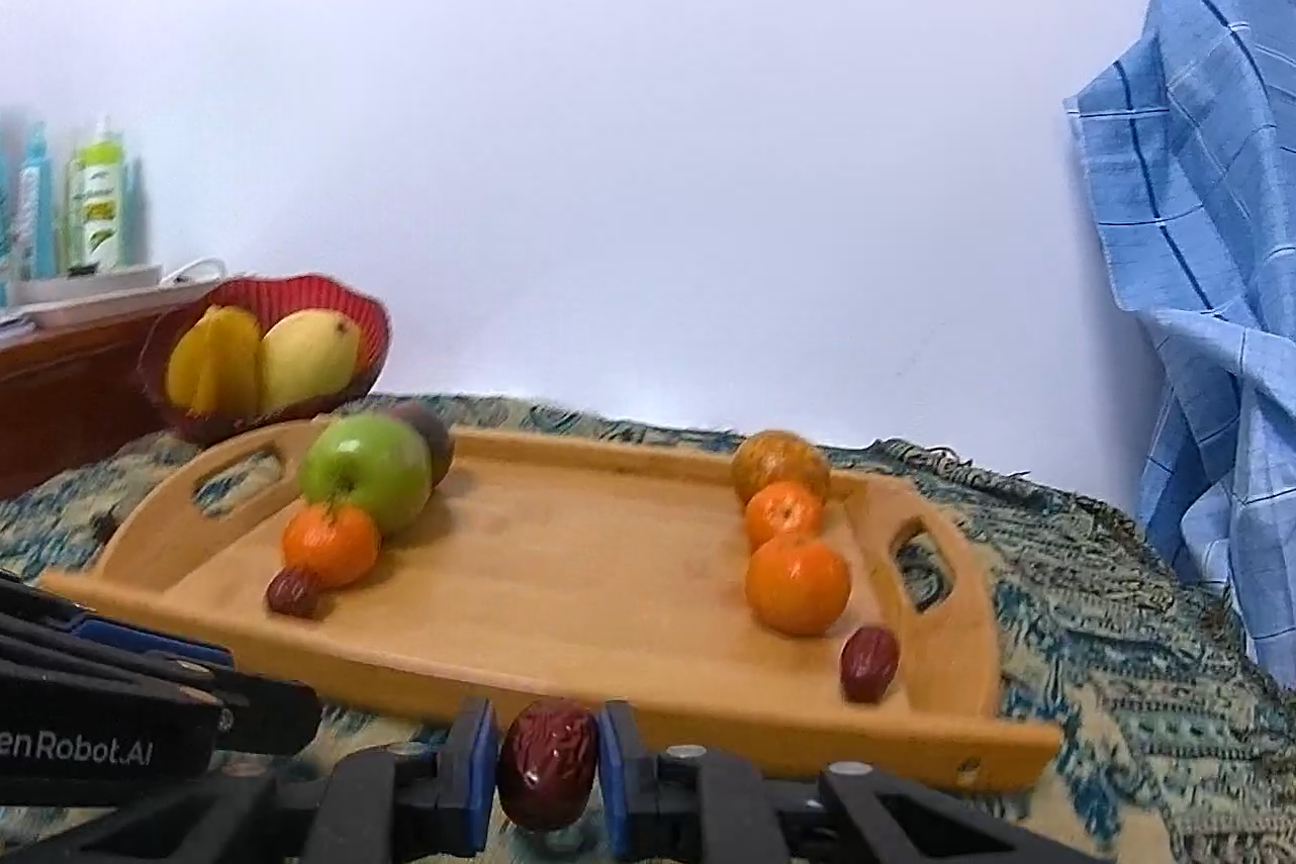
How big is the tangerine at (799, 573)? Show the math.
True span: about 3.8 cm
Endpoints: (787, 634), (808, 536)
Apparent span = sqrt((808 - 787)^2 + (634 - 536)^2) = 100 px
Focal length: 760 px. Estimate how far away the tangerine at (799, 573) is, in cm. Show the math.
Distance from the camera = focal length * true span / apparent span = 760 * 3.8 / 100 = 28.9 cm
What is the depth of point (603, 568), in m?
0.329
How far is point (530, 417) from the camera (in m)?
0.529
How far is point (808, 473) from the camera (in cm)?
35.2
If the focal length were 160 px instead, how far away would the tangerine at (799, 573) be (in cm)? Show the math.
Distance from the camera = focal length * true span / apparent span = 160 * 3.8 / 100 = 6.1 cm
